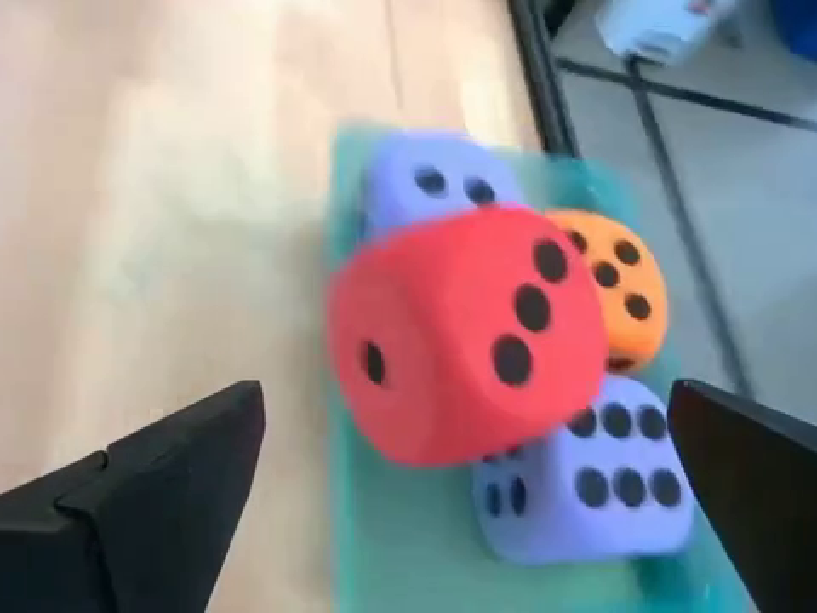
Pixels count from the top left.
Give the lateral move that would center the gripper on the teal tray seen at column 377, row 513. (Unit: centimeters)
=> Something like 2.9 cm to the left.
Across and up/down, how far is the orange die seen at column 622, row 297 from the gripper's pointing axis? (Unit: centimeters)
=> It's 9.5 cm to the right and 3.5 cm down in the gripper's frame.
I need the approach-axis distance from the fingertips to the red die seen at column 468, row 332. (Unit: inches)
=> 2.3 in or so.
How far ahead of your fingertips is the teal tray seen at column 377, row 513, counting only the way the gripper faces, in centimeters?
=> 12.6 cm.
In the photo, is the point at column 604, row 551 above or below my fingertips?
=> The point at column 604, row 551 appears below the fingertips in the photo.
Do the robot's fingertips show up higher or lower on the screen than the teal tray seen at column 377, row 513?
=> In the photo, the robot's fingertips appear higher than the teal tray seen at column 377, row 513.
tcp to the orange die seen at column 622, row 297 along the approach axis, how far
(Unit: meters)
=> Still 0.168 m.
